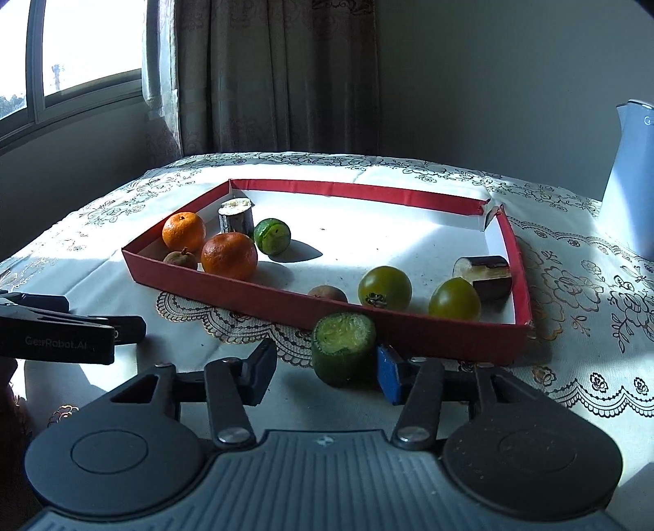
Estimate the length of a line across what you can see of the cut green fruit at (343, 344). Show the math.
True span ≈ 3.9 cm
Opposite edges: (343, 313), (343, 385)
Apparent span = 385 - 313 = 72 px
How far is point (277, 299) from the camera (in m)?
0.18
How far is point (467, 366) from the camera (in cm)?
16.2
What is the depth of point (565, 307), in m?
0.20
